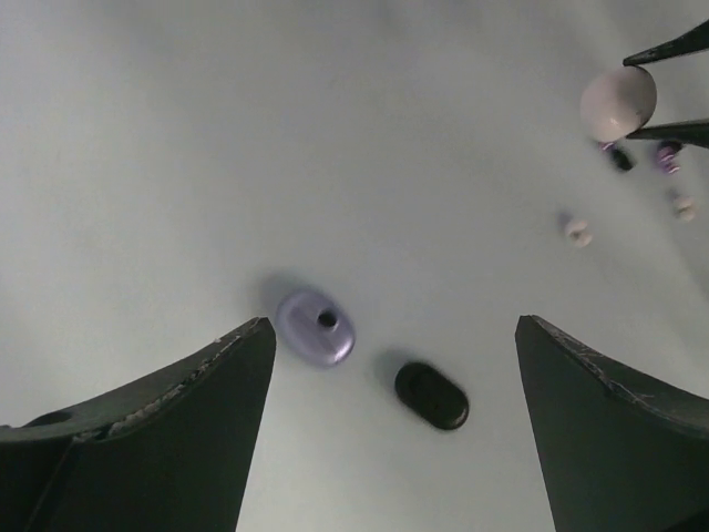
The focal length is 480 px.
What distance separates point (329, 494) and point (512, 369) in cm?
18.3

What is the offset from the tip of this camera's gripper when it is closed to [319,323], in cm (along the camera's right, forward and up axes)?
(-3.7, 20.3, -2.2)

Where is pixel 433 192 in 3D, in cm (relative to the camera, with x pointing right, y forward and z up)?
(7.1, 42.0, 6.6)

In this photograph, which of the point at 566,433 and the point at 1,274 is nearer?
the point at 566,433

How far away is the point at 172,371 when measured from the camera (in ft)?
0.33

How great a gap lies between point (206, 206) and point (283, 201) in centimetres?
5.8

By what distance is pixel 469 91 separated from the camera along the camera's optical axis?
44.7 centimetres

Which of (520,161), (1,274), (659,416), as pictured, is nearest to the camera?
(659,416)

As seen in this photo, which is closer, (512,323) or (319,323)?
(319,323)

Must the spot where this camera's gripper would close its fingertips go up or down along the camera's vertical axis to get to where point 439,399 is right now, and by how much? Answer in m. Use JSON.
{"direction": "down", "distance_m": 0.085}

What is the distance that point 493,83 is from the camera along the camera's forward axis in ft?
1.49

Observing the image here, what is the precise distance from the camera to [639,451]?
6.7cm

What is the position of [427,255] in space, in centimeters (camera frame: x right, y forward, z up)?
(6.3, 40.9, 0.9)

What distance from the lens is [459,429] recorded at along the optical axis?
1.274 ft

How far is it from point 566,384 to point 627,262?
1.401ft

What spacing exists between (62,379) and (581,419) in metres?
0.35

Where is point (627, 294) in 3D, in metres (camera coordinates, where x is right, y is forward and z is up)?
(0.272, 0.449, -0.028)

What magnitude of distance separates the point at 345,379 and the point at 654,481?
321 mm

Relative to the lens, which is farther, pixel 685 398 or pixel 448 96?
pixel 448 96

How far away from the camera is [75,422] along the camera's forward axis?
0.07 metres

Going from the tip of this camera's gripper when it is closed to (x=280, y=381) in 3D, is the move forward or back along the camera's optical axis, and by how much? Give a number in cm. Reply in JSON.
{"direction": "forward", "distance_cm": 21.6}

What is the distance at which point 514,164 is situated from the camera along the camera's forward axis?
444 mm

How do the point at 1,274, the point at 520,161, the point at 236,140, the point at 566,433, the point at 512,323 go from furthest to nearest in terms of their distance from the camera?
the point at 520,161, the point at 512,323, the point at 236,140, the point at 1,274, the point at 566,433

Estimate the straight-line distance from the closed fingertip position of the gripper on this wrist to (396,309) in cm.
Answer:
24.7

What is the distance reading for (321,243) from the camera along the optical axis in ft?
1.28

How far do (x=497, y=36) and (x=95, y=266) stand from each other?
0.42 meters

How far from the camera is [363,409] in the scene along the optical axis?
1.228ft
